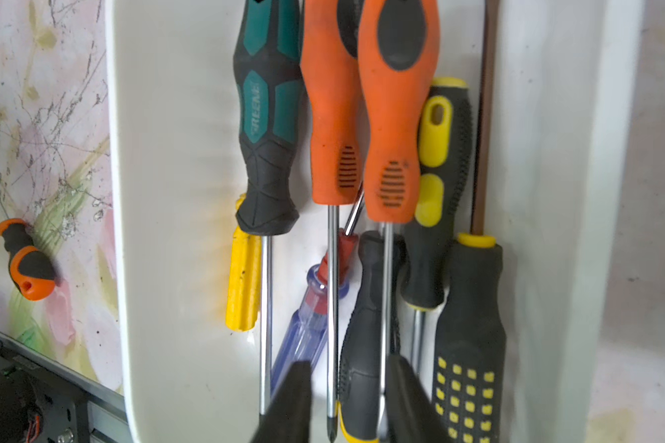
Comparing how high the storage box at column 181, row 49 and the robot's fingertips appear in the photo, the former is higher.
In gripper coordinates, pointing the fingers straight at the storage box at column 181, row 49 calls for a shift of 7.6cm left and 7.2cm up.
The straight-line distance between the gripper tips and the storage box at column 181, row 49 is 14.3cm.
